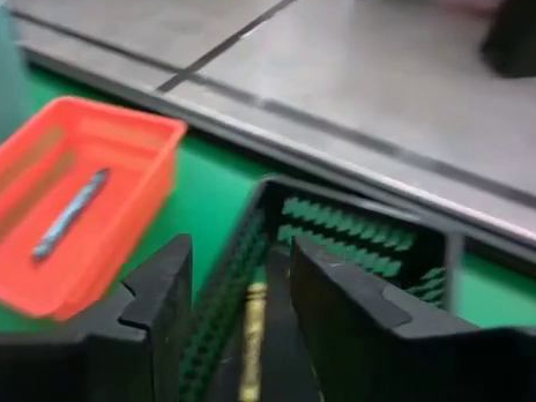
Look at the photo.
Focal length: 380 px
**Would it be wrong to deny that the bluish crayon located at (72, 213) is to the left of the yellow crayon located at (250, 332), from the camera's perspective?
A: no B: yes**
B

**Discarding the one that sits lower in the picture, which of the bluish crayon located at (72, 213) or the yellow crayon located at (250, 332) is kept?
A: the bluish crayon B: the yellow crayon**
A

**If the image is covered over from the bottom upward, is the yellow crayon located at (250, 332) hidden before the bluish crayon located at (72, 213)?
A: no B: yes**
B

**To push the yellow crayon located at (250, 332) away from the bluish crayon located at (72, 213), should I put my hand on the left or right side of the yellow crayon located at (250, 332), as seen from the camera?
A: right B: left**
B

